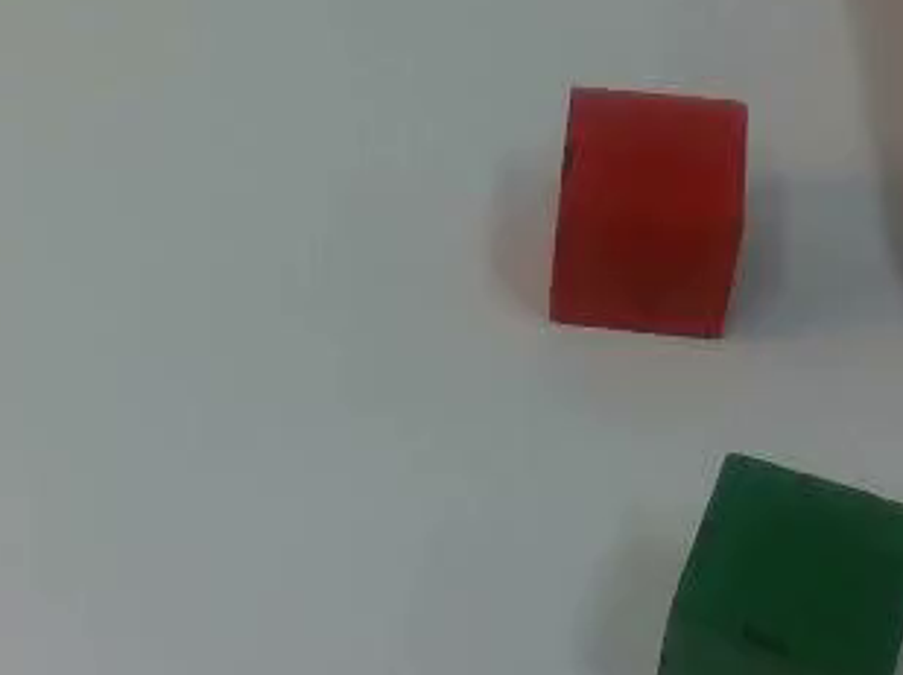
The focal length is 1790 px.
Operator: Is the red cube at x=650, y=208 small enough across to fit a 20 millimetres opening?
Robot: nope
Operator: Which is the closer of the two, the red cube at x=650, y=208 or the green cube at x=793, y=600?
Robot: the green cube
